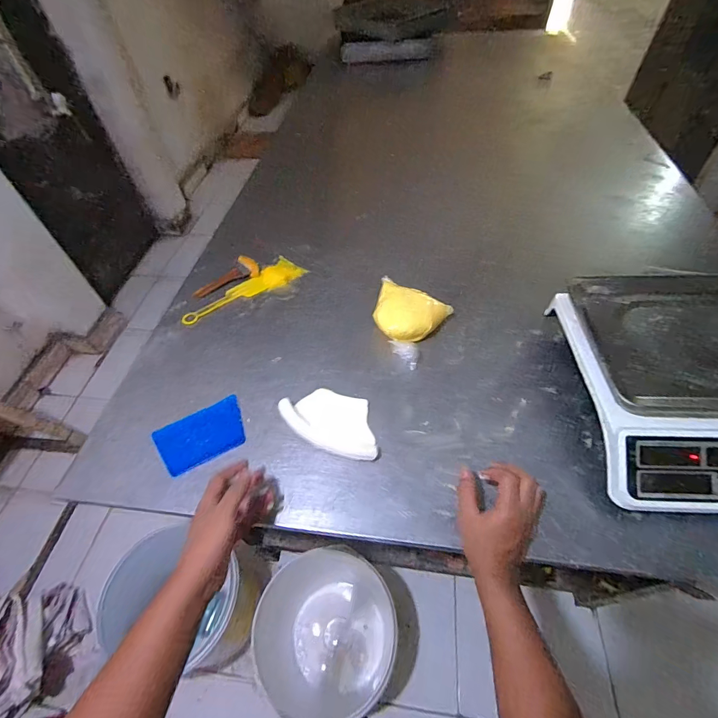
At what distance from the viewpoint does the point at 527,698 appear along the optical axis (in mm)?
362

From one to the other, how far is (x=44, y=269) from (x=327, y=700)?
1927 millimetres

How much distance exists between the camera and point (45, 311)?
1.664m

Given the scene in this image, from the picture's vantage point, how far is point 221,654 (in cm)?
109.5

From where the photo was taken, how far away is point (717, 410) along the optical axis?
1.554 feet

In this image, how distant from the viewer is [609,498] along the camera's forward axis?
499mm

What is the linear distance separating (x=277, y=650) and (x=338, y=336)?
3.201 ft

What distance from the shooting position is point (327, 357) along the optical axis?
2.179 feet

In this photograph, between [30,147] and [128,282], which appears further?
[128,282]

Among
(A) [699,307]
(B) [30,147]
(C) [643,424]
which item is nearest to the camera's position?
(C) [643,424]

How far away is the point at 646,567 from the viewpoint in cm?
46.2

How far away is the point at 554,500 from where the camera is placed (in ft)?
1.682

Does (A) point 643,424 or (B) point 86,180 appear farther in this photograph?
(B) point 86,180

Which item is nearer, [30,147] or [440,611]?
[440,611]

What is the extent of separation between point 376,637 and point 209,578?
953 mm

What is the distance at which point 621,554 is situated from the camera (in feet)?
1.543

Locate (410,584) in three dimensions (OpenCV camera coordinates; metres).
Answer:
(0.152, 0.667, 1.169)

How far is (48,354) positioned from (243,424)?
5.397ft

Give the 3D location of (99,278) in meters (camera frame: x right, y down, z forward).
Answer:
(-1.277, -0.396, 1.848)

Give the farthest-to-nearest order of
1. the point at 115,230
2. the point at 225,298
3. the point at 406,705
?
the point at 115,230, the point at 406,705, the point at 225,298

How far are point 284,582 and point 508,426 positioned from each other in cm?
94.8

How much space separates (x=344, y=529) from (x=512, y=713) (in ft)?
0.774

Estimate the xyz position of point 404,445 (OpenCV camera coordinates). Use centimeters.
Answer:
(6.5, 12.6, 56.3)
